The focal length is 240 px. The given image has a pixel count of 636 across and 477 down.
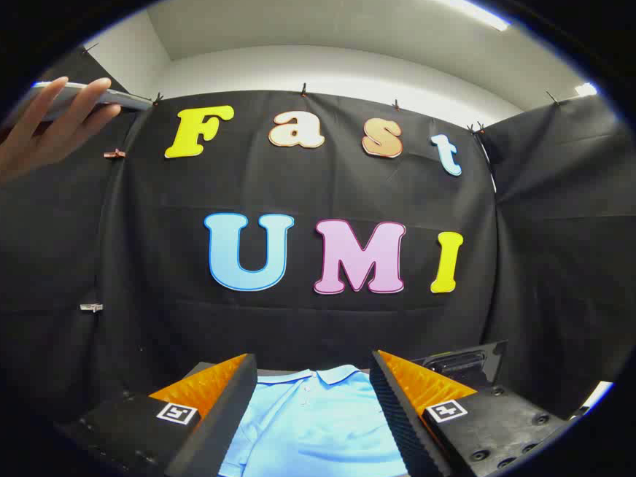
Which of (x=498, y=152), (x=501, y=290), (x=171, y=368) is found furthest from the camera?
(x=498, y=152)

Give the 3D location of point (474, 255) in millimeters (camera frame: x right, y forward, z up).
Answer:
(770, 996, -81)

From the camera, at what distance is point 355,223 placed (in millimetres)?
905

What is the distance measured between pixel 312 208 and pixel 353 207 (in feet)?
0.521

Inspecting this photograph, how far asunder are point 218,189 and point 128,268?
51.2cm

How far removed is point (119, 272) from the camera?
67.6 centimetres

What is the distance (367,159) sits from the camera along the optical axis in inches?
37.34

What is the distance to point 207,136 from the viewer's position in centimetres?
82.9

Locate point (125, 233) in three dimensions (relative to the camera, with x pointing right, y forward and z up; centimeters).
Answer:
(-76.1, 72.0, 4.4)

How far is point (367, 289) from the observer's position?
0.880 meters

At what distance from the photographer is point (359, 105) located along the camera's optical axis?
0.983 m

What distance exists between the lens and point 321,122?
0.932m

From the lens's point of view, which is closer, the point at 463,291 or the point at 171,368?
the point at 171,368

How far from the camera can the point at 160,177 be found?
0.772 metres

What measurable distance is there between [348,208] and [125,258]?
0.917m

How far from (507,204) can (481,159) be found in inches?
13.62

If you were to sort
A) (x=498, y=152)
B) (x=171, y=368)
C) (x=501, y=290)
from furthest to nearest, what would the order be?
(x=498, y=152) > (x=501, y=290) > (x=171, y=368)

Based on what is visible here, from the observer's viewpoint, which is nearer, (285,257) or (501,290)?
(285,257)

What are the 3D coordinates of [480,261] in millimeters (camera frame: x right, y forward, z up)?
(817, 1000, -115)

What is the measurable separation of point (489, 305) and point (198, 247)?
139.9 cm

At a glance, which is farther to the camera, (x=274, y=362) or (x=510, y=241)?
(x=510, y=241)

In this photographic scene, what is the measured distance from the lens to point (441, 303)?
93.0 centimetres

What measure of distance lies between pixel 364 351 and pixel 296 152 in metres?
0.958
